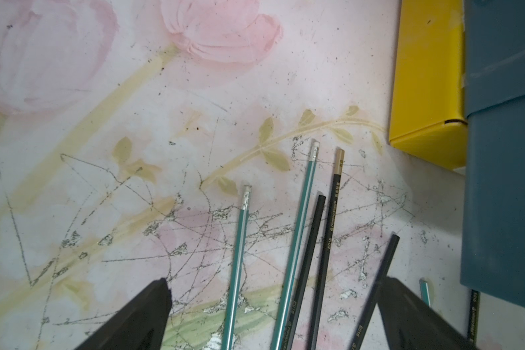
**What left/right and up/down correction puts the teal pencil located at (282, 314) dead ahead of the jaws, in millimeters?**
right by 7 mm, down by 96 mm

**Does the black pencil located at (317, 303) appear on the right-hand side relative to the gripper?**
yes

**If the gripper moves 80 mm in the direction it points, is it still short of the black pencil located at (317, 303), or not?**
no

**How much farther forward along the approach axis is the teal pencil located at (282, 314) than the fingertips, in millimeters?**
50 mm

